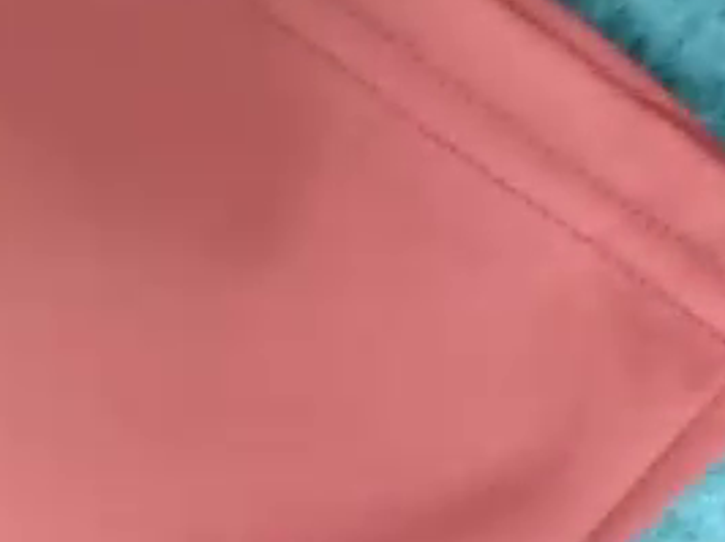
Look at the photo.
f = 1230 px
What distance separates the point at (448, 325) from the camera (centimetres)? Somewhere near 17.1 cm.
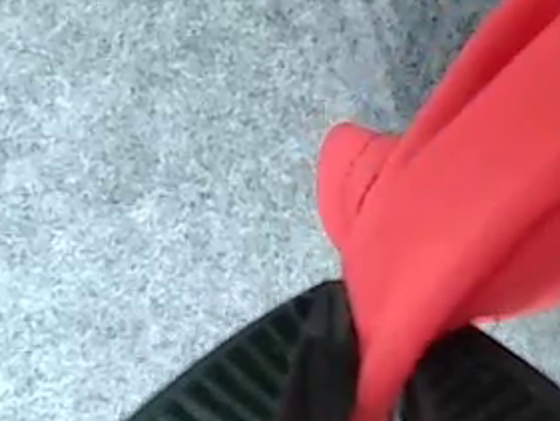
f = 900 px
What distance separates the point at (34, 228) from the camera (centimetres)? Somewhere near 22.9 cm.
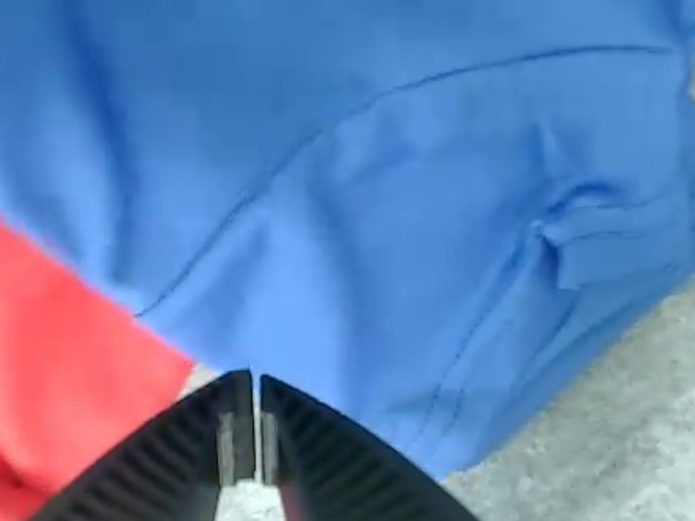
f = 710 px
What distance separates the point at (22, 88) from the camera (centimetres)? Somewhere near 13.1 cm.
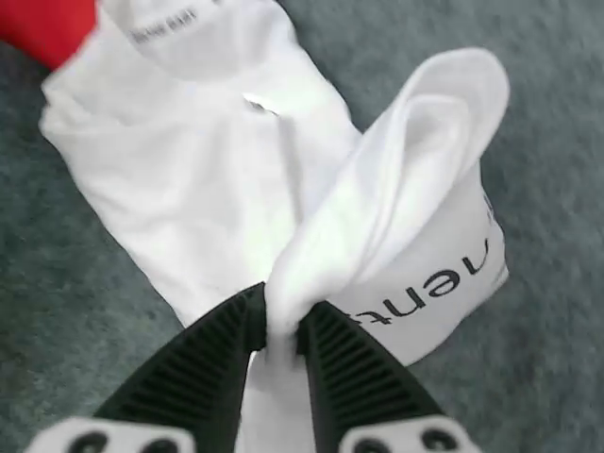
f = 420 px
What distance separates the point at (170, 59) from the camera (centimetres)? Somewhere near 17.1 cm.
